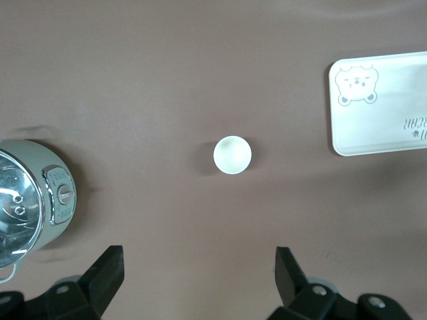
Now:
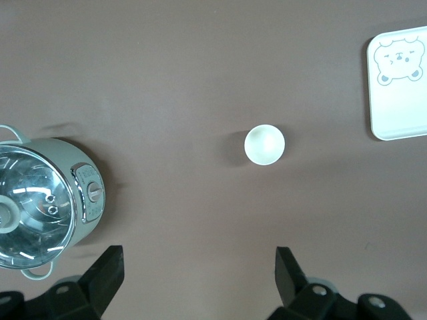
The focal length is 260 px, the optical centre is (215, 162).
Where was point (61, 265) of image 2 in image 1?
[25, 268]
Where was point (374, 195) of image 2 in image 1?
[335, 206]
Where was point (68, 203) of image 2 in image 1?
[37, 205]
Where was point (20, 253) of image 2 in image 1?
out of view
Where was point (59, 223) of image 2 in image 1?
[25, 225]
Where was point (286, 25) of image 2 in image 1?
[257, 46]
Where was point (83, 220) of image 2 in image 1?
[51, 222]
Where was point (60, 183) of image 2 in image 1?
[30, 184]
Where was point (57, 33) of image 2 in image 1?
[37, 38]
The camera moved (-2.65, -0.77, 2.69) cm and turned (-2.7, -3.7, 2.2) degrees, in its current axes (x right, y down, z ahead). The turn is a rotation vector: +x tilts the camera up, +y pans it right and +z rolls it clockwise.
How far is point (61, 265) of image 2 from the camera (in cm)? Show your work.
Match in image 1: (25, 268)
Lens distortion: small
Without the rotation = (25, 268) rotated by (2.7, 3.7, -2.2) degrees = (56, 256)
Disparity in y = 256 - 265 = -9 px, too small to triangulate
Estimated depth: about 63.7 cm
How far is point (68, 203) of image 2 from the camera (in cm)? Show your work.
Match in image 1: (37, 205)
Lens distortion: small
Without the rotation = (37, 205) rotated by (2.7, 3.7, -2.2) degrees = (63, 197)
Disparity in y = 197 - 203 = -6 px, too small to triangulate
Estimated depth: about 51.7 cm
